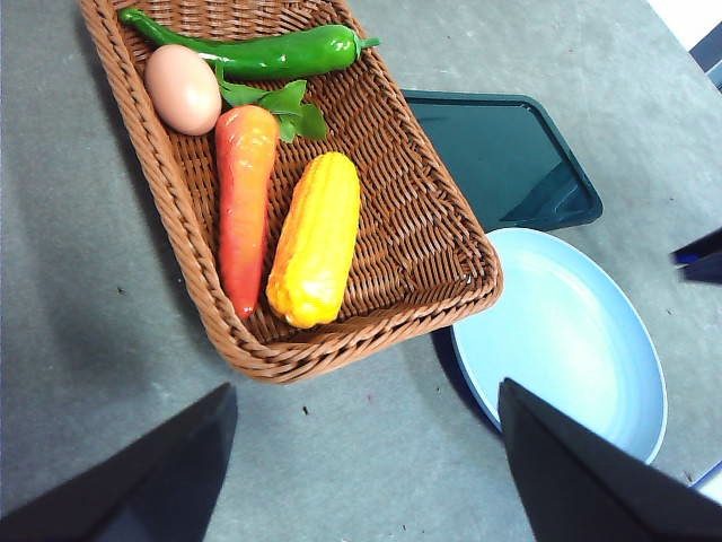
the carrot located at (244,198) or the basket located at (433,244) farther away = basket
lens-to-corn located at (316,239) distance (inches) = 11.6
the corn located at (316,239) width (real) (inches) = 1.8
